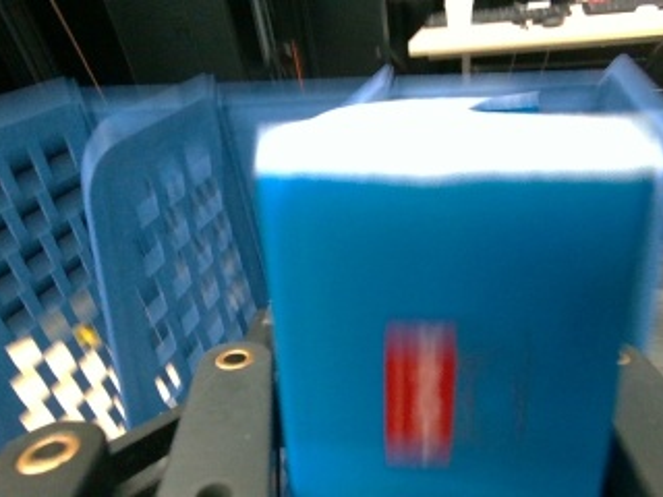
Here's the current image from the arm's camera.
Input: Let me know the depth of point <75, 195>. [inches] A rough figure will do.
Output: 9in.
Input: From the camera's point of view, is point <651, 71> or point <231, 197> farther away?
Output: Point <651, 71>.
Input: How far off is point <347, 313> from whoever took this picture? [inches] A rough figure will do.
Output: 2in.
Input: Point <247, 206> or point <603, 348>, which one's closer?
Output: Point <603, 348>.
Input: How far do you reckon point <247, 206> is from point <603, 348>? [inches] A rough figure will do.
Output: 8in.
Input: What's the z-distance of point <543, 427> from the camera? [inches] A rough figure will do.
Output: 2in.
